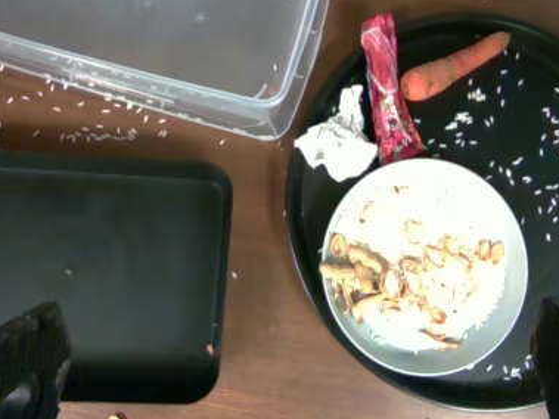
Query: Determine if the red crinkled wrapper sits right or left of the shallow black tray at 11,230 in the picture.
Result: right
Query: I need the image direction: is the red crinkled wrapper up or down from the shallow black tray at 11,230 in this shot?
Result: up
